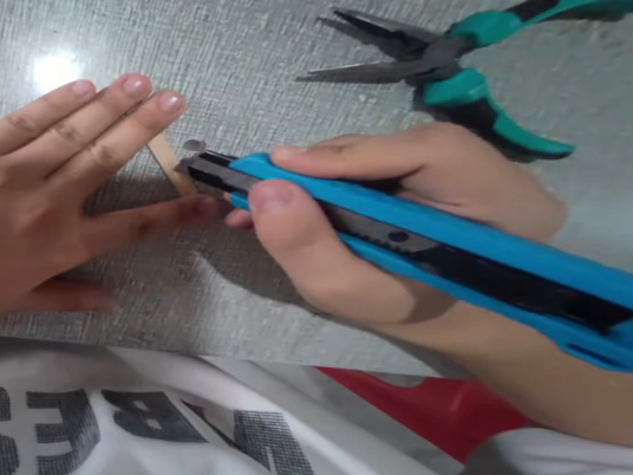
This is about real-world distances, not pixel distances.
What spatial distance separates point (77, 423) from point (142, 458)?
0.146ft

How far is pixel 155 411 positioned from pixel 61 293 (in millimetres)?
97

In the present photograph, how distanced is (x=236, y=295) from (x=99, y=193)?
11.6 cm

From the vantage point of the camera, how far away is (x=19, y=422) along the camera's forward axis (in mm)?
149

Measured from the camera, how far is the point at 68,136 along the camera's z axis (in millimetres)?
139

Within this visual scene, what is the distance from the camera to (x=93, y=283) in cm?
18.7

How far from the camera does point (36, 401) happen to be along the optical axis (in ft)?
0.549

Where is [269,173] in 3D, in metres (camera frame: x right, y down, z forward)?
(-0.014, -0.033, 0.168)

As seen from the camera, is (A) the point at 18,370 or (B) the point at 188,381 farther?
(B) the point at 188,381

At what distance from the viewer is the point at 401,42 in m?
0.231

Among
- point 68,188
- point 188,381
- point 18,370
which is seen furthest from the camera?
point 188,381

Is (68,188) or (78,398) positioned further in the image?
(78,398)

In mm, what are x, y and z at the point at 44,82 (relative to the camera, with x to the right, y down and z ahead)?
(-101, -93, 139)

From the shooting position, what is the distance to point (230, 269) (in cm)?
23.4

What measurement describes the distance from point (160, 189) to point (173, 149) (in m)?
0.026

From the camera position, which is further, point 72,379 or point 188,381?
point 188,381

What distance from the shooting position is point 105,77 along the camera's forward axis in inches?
6.12

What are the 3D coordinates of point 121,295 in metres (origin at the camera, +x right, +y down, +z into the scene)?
(-0.090, 0.045, 0.200)

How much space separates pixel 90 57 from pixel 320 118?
12.1 centimetres

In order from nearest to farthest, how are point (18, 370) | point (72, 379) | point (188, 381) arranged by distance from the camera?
1. point (18, 370)
2. point (72, 379)
3. point (188, 381)

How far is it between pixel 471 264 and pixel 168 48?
0.511ft

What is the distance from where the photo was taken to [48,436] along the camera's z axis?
15.2cm

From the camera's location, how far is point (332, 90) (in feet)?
0.743
